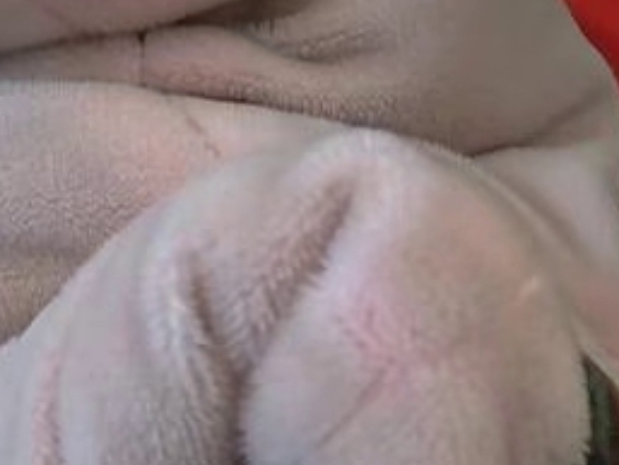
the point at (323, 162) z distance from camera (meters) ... 0.067
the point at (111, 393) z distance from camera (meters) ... 0.065
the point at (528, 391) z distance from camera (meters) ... 0.062
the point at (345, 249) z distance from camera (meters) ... 0.063
